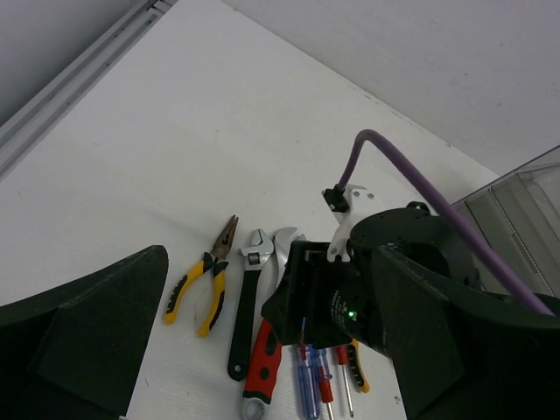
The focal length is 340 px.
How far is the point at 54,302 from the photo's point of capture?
84mm

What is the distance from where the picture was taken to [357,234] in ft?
0.742

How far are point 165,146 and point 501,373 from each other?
0.477 m

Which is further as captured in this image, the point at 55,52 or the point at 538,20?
the point at 538,20

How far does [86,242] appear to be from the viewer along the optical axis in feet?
1.253

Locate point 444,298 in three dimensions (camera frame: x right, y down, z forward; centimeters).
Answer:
(4.1, 2.2, 8.7)

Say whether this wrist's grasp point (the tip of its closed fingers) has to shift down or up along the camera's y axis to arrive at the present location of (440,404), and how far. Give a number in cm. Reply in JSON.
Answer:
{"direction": "down", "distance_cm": 3.3}

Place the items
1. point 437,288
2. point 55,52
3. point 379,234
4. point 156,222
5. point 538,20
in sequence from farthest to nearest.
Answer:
point 538,20 > point 55,52 > point 156,222 > point 379,234 > point 437,288

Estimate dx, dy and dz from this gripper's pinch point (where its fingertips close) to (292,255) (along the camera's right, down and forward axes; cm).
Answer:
(1.5, 2.1, 16.3)

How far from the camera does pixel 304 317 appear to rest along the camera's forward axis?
0.315 meters

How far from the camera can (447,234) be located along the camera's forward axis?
19.6 centimetres

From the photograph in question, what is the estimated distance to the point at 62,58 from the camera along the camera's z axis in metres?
0.530

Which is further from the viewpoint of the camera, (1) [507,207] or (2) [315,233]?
(1) [507,207]

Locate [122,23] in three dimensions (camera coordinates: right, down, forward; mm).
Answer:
(-281, -335, 591)

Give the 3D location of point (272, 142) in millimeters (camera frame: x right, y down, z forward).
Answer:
(-16, -119, 563)

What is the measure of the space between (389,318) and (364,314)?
141 mm

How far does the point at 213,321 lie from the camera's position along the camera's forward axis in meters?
0.392

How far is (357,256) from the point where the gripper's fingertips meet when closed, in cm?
9.4

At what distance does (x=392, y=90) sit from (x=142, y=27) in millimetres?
501

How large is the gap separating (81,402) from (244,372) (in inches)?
13.03

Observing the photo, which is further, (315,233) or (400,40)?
(400,40)

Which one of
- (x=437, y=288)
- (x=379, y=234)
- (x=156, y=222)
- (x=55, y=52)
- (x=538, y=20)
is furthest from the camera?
(x=538, y=20)

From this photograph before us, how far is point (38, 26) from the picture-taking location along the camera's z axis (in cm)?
47.4

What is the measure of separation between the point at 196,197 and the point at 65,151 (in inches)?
6.56

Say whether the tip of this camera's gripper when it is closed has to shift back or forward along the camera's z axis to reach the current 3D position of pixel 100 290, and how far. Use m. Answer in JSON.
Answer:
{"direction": "back", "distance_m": 0.055}

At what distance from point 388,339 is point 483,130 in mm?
774

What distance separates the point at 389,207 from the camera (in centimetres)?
61.3
